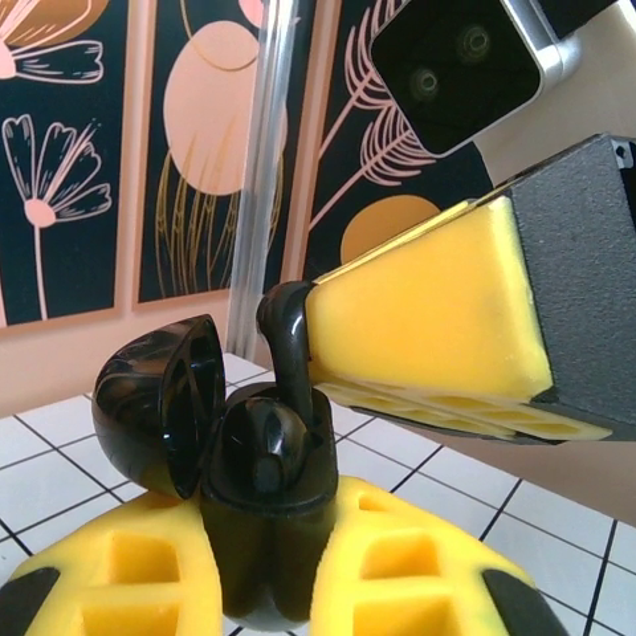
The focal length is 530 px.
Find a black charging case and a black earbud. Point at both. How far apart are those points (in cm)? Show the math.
Black charging case: at (268, 530), depth ≈ 8.0 cm
Black earbud: at (288, 331), depth ≈ 9.1 cm
Difference in the image plane ≈ 3.0 cm
Depth difference = 9.1 - 8.0 = 1.1 cm
Distance = √(difference in the image plane² + depth difference²) = √(3.0² + 1.1²) = 3.2 cm
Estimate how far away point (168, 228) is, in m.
0.78
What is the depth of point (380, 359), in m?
0.09
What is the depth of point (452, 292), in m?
0.09
